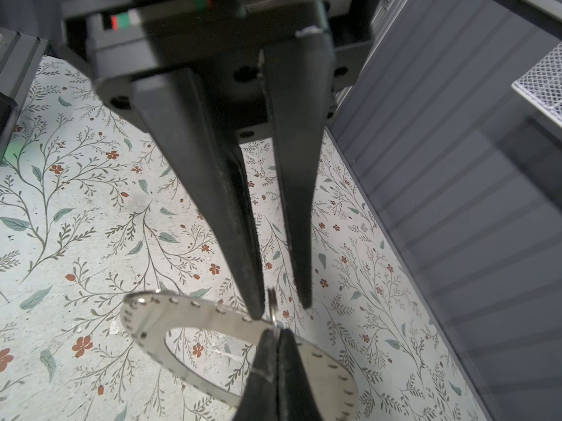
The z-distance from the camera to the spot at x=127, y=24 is 2.8 inches.
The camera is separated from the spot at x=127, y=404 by 10.4 inches.
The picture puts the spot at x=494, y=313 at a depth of 18.8 inches.
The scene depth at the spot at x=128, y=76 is 2.7 inches.
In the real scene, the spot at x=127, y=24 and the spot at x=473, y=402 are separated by 26.1 inches, point to point.
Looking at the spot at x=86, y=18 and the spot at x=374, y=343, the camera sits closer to the spot at x=86, y=18.
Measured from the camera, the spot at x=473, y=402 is 18.0 inches away.
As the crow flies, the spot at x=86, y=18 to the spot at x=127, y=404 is 12.9 inches.
